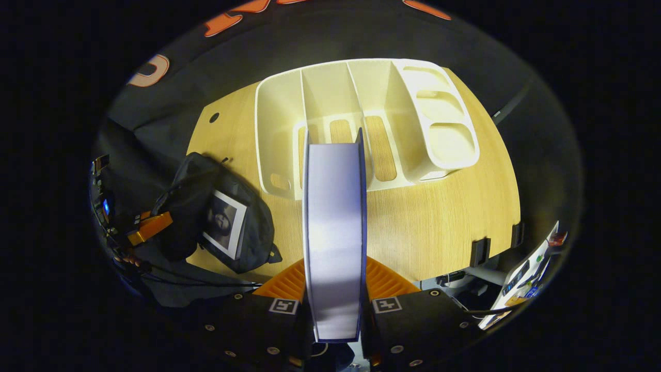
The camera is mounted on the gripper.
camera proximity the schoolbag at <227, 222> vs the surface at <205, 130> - The schoolbag at <227, 222>.
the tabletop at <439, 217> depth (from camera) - 29.4cm.
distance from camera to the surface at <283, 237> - 35.0cm.
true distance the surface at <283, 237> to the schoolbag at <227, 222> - 14.6cm.
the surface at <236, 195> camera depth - 35.9cm.
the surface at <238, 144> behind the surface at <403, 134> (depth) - 14.6cm.
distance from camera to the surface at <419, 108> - 18.4cm.
